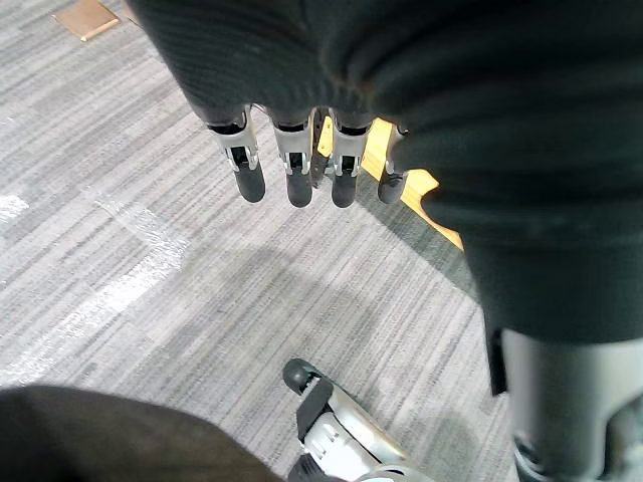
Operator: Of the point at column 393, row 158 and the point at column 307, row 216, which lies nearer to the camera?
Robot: the point at column 393, row 158
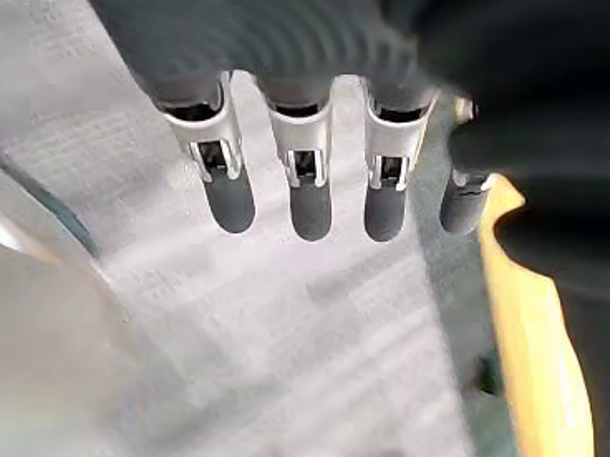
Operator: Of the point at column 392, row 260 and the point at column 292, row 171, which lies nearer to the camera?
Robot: the point at column 292, row 171
